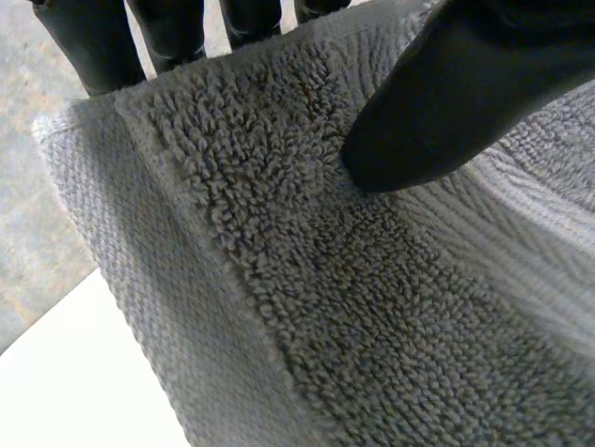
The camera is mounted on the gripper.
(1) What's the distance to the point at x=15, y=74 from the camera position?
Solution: 487 millimetres
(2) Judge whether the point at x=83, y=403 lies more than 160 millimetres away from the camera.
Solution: Yes
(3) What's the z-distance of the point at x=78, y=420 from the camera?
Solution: 296 millimetres
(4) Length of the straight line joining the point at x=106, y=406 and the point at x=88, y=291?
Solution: 263 millimetres
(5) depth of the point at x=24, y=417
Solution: 354 millimetres
